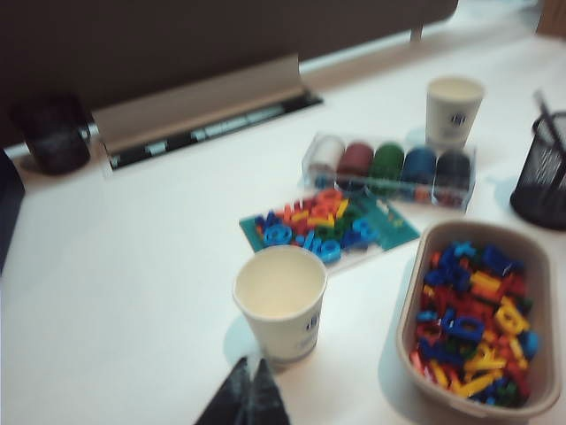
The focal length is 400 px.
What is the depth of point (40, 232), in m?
0.517
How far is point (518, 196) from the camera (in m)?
0.467
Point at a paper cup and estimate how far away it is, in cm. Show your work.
Location: (279, 285)
Edge pixels: (267, 357), (286, 245)
Size in pixels = √((286 − 267)² + (357 − 245)²) = 114 px
Real size ≈ 9.7 cm
Distance from the camera = focal length × real size ÷ size in pixels = 400 × 9.7 ÷ 114 = 34.0 cm
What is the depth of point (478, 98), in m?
0.507
